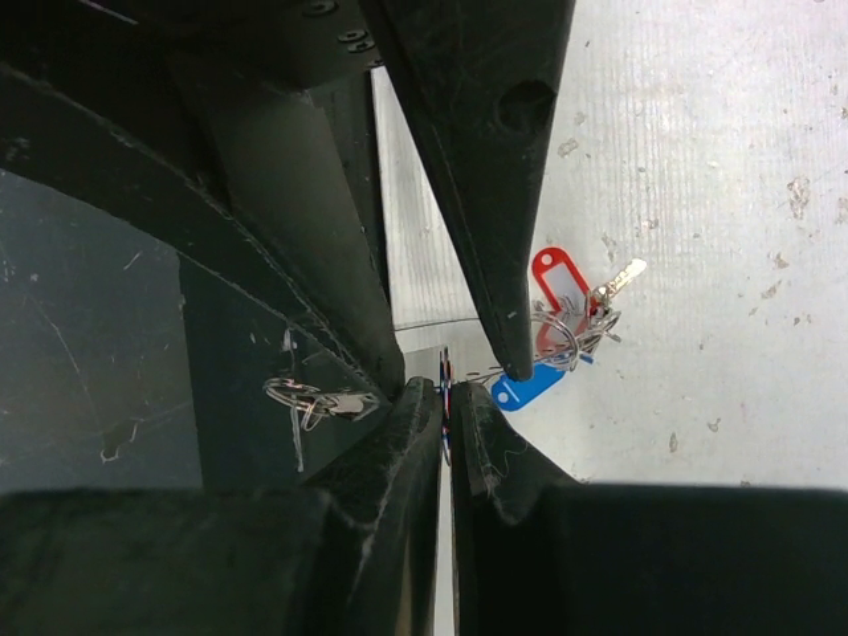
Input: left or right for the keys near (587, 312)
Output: Right.
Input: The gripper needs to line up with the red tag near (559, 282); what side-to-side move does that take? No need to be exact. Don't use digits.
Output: Six centimetres right.
